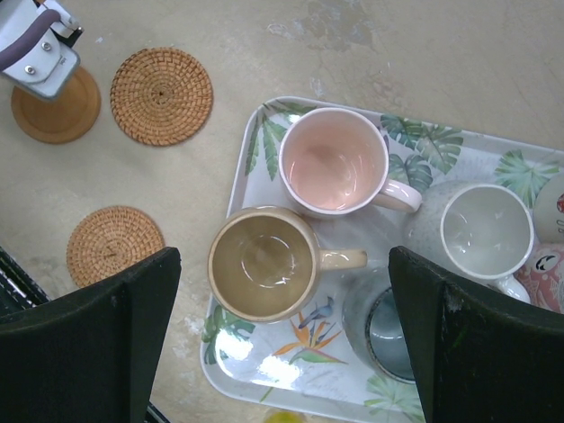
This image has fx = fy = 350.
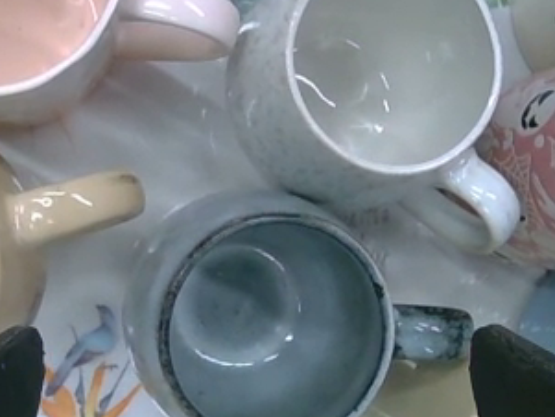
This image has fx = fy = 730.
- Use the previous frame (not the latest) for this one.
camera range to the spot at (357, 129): 0.300 meters
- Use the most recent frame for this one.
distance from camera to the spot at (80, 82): 0.243 meters
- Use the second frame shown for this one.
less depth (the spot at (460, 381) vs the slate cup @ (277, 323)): The spot at (460, 381)
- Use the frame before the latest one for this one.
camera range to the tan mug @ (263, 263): 0.351 meters
